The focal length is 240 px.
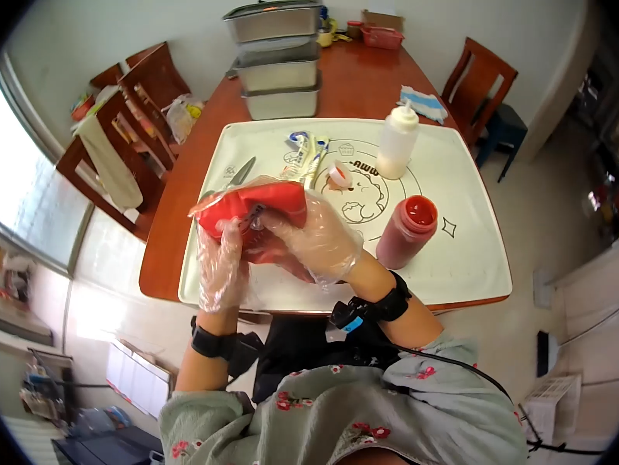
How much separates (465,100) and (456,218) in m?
1.282

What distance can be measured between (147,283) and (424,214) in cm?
54.1

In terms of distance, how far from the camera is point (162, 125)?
1066 mm

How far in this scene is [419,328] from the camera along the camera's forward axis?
275mm

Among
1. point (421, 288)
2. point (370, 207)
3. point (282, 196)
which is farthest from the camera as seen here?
point (370, 207)

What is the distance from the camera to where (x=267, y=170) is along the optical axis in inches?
21.02

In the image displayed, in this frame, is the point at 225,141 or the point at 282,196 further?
the point at 225,141

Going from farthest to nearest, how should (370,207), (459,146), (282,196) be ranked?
(459,146) → (370,207) → (282,196)

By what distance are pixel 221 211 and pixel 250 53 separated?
18.18 inches

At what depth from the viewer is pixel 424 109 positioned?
1.997 ft

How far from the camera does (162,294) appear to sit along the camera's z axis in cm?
41.2

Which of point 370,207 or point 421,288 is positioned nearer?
point 421,288

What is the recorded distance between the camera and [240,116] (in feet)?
2.057

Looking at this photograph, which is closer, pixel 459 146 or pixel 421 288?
pixel 421 288

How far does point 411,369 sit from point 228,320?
246 mm

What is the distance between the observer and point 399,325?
282 millimetres

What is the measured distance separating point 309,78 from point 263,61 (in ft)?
0.416

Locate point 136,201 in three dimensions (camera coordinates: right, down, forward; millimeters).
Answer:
(-745, -134, 820)

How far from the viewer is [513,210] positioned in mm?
1460

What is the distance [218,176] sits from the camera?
0.529 meters

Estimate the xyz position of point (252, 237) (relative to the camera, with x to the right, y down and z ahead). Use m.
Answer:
(-0.061, 0.005, 0.250)

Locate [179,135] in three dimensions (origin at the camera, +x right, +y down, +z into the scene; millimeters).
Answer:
(-682, -506, 1038)

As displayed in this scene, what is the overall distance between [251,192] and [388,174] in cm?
37.4
